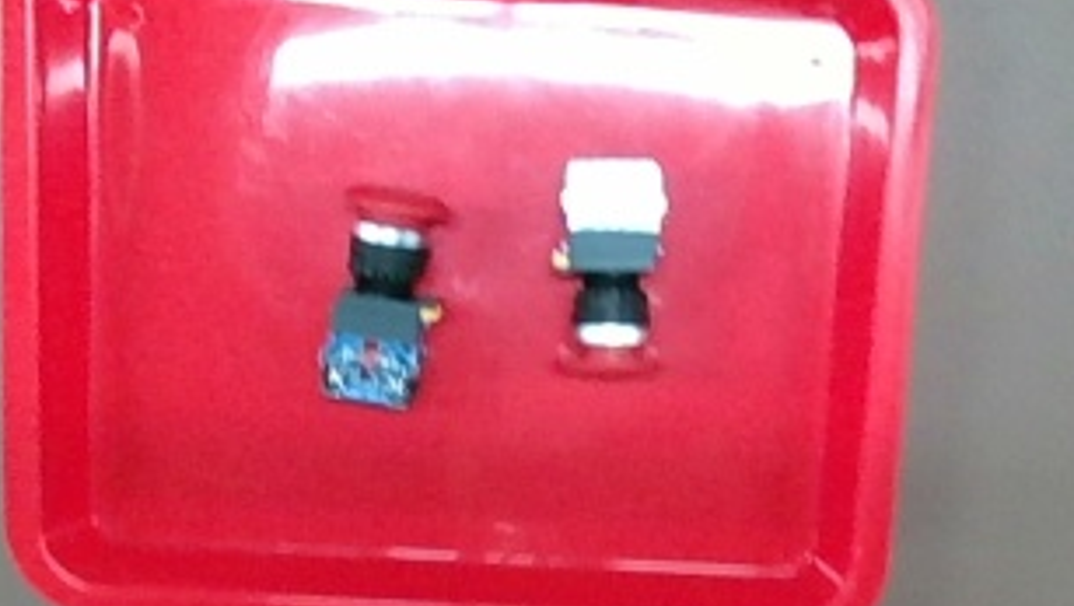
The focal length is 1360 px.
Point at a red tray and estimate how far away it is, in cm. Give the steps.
Location: (222, 64)
Edge pixels: (6, 247), (911, 300)
Apparent size = √((911 − 6)² + (300 − 247)²) = 907 px
True size ≈ 32.7 cm
Depth = focal length × true size ÷ apparent size = 1360 × 32.7 ÷ 907 = 49.0 cm
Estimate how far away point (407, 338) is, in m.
0.49
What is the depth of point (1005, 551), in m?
0.54
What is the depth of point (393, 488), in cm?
53.3
